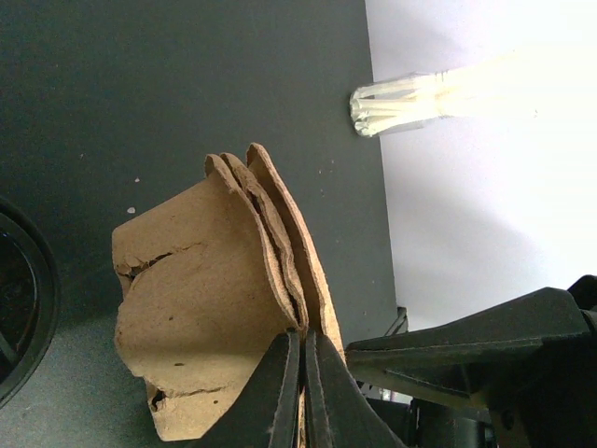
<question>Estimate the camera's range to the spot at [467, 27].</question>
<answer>59.7 cm.</answer>
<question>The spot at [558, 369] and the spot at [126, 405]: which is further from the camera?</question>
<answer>The spot at [126, 405].</answer>
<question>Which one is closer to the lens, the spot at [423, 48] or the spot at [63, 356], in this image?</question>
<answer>The spot at [63, 356].</answer>
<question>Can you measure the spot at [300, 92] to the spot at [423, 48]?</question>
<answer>37.0 cm.</answer>
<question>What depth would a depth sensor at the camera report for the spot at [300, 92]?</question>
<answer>38.1 cm.</answer>
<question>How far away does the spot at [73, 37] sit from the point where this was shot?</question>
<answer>17.5 cm.</answer>
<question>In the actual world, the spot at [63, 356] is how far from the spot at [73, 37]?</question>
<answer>15.0 cm.</answer>
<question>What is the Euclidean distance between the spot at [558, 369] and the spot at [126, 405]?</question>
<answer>19.3 cm.</answer>
